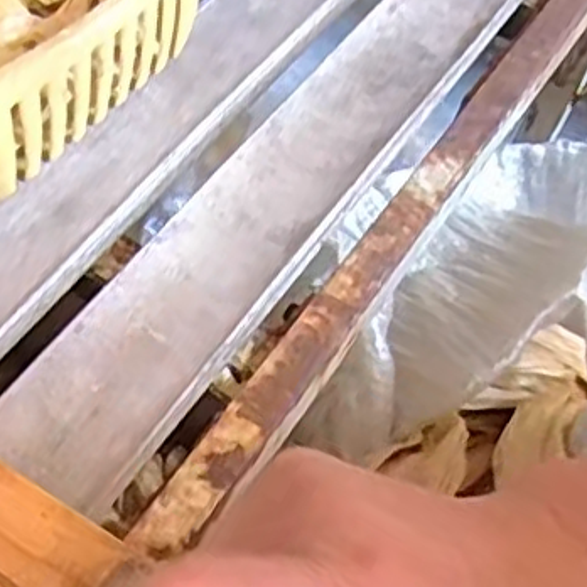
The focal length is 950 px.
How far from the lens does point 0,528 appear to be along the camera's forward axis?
315 mm

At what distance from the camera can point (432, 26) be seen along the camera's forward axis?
0.504m

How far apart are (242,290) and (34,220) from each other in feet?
0.318

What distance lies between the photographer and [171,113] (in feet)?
1.468

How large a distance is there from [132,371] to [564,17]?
0.324 meters

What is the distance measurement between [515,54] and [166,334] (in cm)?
25.1

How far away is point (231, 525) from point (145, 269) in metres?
0.212

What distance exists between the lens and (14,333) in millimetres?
378

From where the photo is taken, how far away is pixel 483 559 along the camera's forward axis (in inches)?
8.66

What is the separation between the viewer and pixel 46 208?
16.19 inches

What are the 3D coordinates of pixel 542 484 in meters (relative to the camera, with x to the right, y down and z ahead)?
(0.066, 0.050, 0.259)

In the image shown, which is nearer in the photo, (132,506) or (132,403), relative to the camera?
(132,403)

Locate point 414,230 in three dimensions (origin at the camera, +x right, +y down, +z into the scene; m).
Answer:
(0.054, -0.029, 0.430)

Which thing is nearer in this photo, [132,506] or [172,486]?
[172,486]

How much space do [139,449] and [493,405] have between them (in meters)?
0.316

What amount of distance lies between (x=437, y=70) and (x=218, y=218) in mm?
150

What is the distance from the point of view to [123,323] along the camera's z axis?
388 mm

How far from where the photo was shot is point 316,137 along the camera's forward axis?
1.485ft

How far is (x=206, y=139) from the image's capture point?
1.470ft

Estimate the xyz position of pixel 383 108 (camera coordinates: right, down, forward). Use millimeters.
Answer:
(44, -92, 465)
